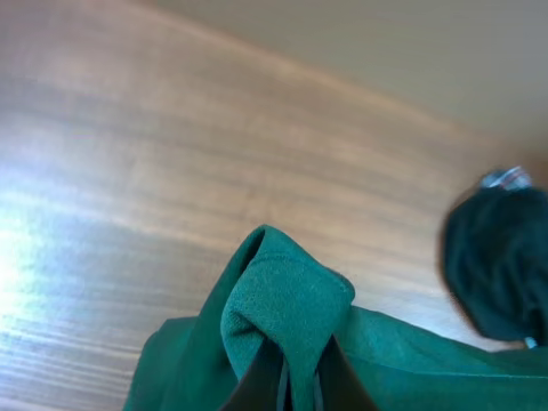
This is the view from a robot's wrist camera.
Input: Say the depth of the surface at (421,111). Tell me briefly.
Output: Approximately 74.1 cm.
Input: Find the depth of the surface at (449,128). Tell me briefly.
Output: The depth is 75.2 cm.
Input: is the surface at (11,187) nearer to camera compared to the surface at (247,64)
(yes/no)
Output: Yes.
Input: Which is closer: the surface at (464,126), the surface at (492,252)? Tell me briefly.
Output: The surface at (492,252), it seems.
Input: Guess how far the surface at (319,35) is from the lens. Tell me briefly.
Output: Estimated at 62.5 cm.
